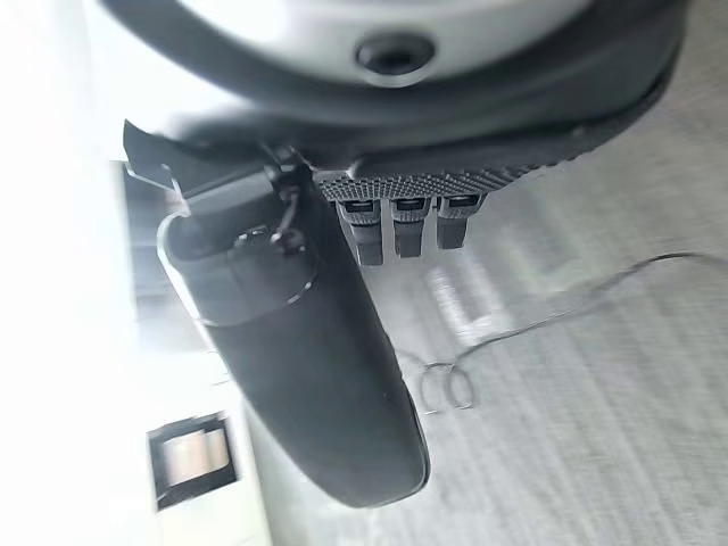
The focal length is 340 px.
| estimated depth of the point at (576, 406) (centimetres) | 63.3 |
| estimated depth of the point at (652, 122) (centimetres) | 49.8 |
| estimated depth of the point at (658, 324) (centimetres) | 52.0 |
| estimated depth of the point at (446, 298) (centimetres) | 86.3 |
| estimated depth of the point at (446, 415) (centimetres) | 90.7 |
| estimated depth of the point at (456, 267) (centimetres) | 82.5 |
